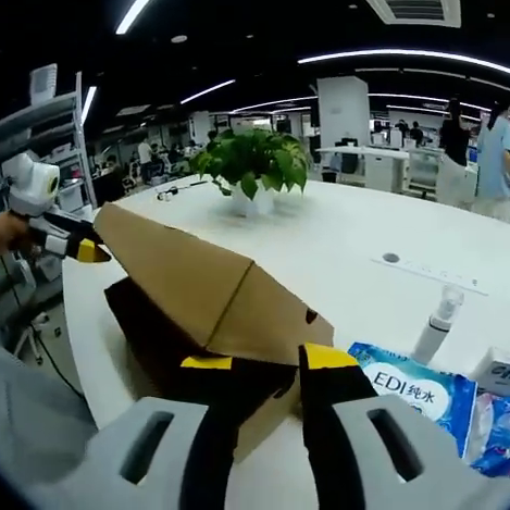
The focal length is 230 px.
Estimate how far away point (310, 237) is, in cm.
58.0
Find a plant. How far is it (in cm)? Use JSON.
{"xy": [248, 157], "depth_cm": 61.2}
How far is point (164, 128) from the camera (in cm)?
541.7
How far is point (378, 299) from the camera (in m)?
0.354
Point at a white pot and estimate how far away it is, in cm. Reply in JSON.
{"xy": [262, 204], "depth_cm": 73.2}
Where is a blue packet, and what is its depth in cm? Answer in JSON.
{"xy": [388, 369], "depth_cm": 20.2}
